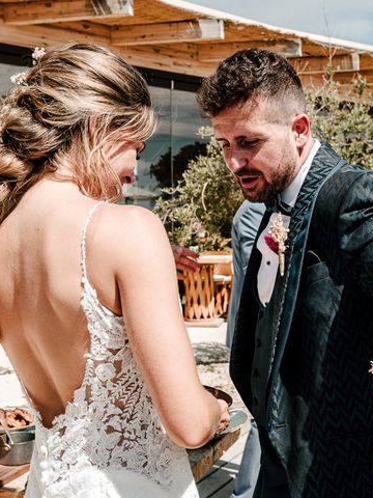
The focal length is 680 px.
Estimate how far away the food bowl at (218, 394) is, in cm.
237.3
